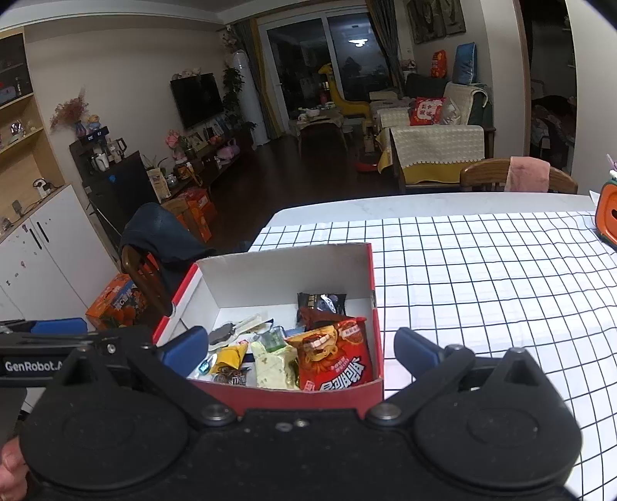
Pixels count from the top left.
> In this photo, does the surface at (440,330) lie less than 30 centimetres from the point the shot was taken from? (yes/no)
No
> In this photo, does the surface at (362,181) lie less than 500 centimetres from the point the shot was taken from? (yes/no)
Yes
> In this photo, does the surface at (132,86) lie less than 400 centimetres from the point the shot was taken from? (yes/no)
Yes
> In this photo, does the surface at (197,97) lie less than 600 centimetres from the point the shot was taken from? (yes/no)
Yes
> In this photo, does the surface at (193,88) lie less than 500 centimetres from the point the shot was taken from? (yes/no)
Yes
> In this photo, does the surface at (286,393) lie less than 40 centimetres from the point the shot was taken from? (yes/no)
Yes
